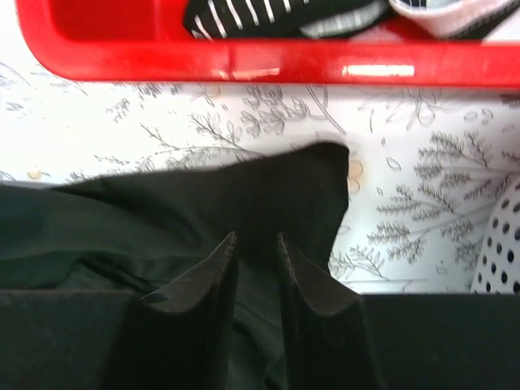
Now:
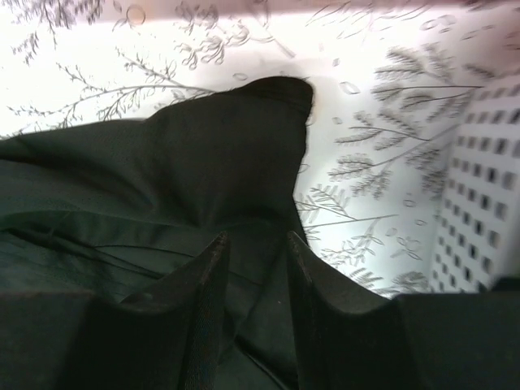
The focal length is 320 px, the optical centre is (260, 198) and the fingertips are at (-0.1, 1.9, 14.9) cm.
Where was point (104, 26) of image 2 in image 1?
[184, 97]
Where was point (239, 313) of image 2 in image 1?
[270, 355]
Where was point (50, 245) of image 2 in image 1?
[112, 276]
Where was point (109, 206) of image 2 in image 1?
[167, 245]
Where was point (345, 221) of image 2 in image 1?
[378, 280]
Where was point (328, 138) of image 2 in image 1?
[370, 205]
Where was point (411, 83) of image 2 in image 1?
[450, 164]
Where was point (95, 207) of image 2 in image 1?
[155, 245]
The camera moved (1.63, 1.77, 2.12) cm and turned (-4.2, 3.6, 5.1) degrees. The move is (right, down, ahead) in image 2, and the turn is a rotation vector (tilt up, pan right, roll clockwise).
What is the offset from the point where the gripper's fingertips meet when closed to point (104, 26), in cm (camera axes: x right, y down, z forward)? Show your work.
In image 1: (184, 97)
Lens distortion: small
Without the rotation = (184, 97) rotated by (4.2, -3.6, -5.1) degrees = (150, 77)
Shift in y = 77 − 26 = 51 px
Pixels from centre = 77 − 198 = -121 px
Depth = (focal length × move down − pixels from centre × move ahead) / shift = (320 × 1.77 − (-121) × 2.12) / 51 = (566.4 − (-256.52)) / 51 = 822.92 / 51 = 16.1 cm
Right of the camera ≈ -8.0 cm
Down from the camera ≈ -8.8 cm
Offset = (right, down, depth) − fingertips = (-8.0, -8.8, 16.1) − (-0.1, 1.9, 14.9) = (-7.9, -10.7, 1.2) cm
Between the fingers? no
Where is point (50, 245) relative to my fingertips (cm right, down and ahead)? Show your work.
In image 1: (112, 276)
Lens distortion: small
Without the rotation = (112, 276) rotated by (4.2, -3.6, -5.1) degrees = (96, 267)
Shift in x = 96 − 50 = 46 px
Pixels from centre = 96 − 260 = -164 px
Depth = (focal length × move right − pixels from centre × move ahead) / shift = (320 × 1.63 − (-164) × 2.12) / 46 = (521.6 − (-347.68)) / 46 = 869.28 / 46 = 18.9 cm
Right of the camera = (x − centre x) × depth / focal length = (50 − 260) × 18.9 / 320 = -12.4 cm
Down from the camera = (y − centre y) × depth / focal length = (245 − 198) × 18.9 / 320 = 2.8 cm
Offset = (right, down, depth) − fingertips = (-12.4, 2.8, 18.9) − (-0.1, 1.9, 14.9) = (-12.3, 0.9, 4.0) cm
Between the fingers? no
